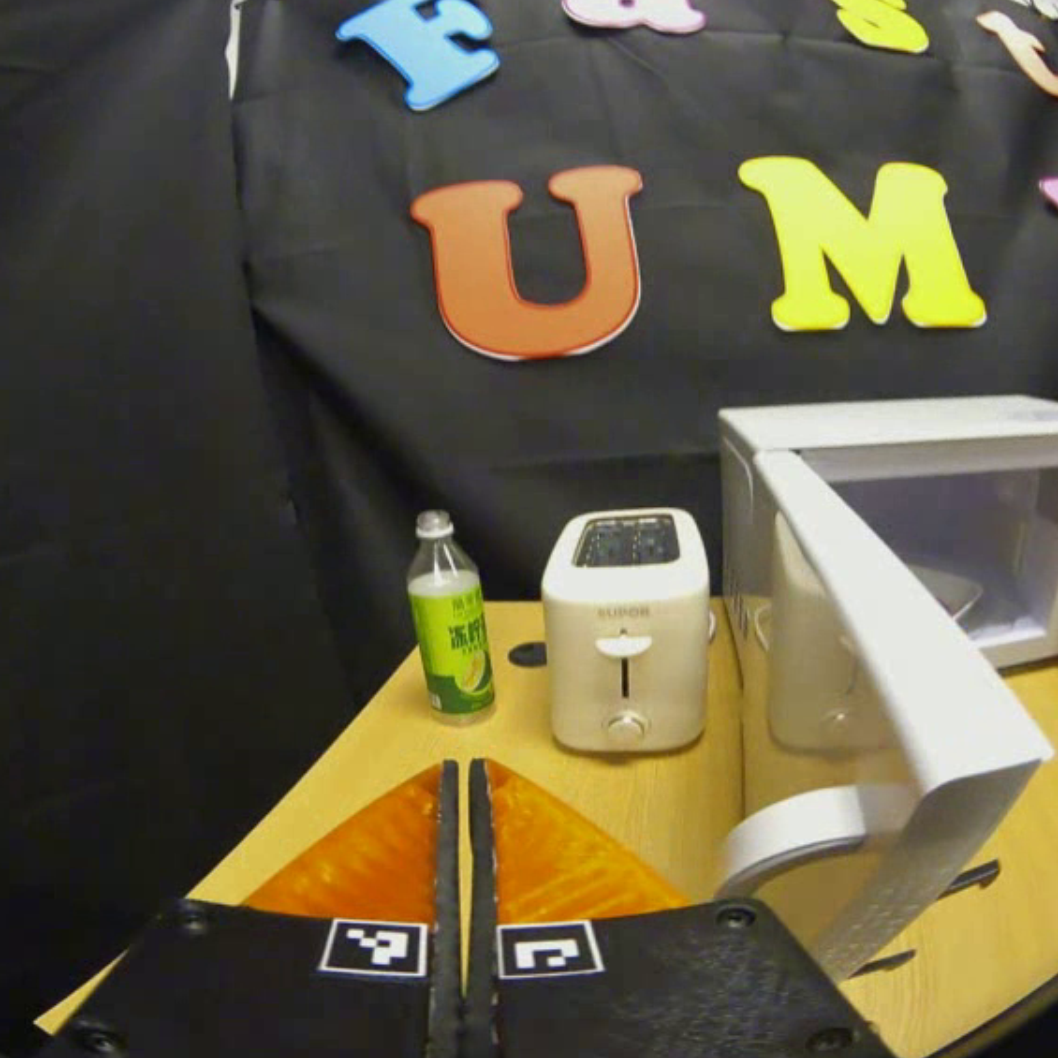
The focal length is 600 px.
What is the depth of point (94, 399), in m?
0.568
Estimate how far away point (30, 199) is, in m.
0.457
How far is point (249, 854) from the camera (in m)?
0.314
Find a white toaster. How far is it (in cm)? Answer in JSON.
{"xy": [626, 590], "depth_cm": 38.3}
